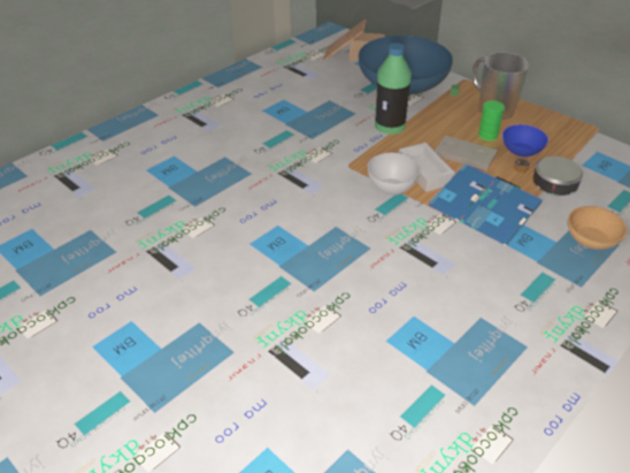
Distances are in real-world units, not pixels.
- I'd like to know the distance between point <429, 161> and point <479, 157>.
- 103 mm
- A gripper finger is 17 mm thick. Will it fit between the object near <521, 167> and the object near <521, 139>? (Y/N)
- N
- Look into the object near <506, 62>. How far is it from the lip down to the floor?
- 112 mm
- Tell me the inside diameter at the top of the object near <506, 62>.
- 87 mm
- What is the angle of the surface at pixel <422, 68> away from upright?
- 56 deg
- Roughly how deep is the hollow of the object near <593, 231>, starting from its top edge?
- 30 mm
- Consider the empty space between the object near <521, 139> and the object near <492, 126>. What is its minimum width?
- 15 mm
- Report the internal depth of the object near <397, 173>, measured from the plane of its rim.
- 42 mm
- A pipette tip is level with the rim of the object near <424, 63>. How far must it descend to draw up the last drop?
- 67 mm
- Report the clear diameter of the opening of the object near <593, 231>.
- 89 mm
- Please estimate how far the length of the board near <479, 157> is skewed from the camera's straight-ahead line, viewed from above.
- 61 deg
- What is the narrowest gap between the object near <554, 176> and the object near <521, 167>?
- 16 mm
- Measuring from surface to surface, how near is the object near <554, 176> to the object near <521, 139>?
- 26 mm
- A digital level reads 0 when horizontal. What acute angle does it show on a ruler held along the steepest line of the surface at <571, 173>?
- 1 deg
